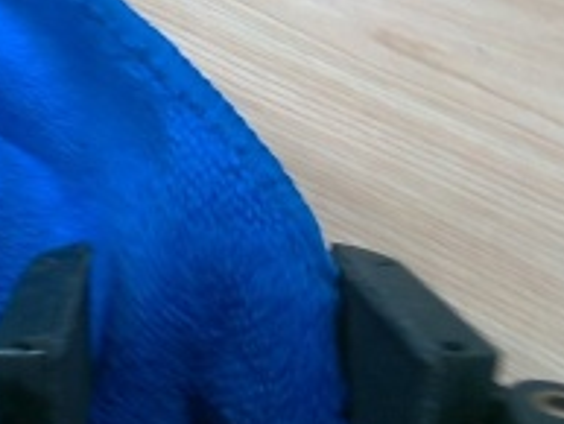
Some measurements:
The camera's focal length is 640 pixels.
Does the spot at (x=220, y=97) lie beyond 1.9in of the camera?
1. Yes 2. No
=> 1
The spot at (x=404, y=326) vs the spot at (x=115, y=30): is the first one farther from the camera?
1. Yes 2. No
=> 2
What's the depth of the spot at (x=299, y=135) in this frame?
1. 11in 2. 18in 3. 7in 4. 28in
=> 3
Which is nearer to the camera, would you say: the spot at (x=319, y=179) or the spot at (x=226, y=235)?
1. the spot at (x=319, y=179) 2. the spot at (x=226, y=235)
=> 2
is the spot at (x=30, y=241) further away than 2in from cam
1. No 2. Yes
=> 2
